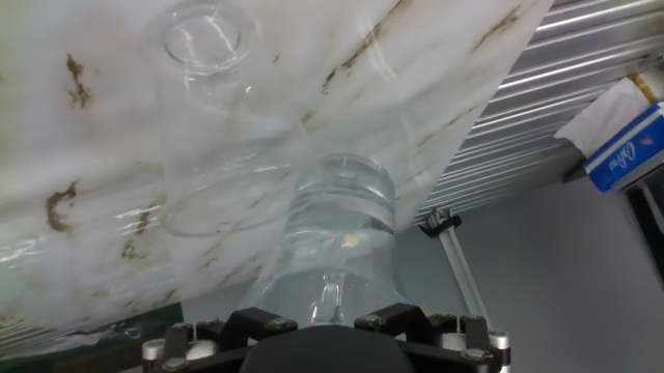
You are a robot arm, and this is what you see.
Q1. For my depth test, please say which of pixel column 49, row 326 and pixel column 225, row 108 is the farther object.
A1. pixel column 49, row 326

Q2. Need to know the nearer one: pixel column 565, row 38 or pixel column 500, row 263.
A2. That would be pixel column 565, row 38.

Q3. Tell me how far into the scene pixel column 153, row 254 sits, measured from the camera.
A3. Pixel column 153, row 254 sits about 53.8 centimeters away.

Q4. need distance pixel column 153, row 254 to pixel column 49, row 326
A4. Roughly 31.4 centimeters.

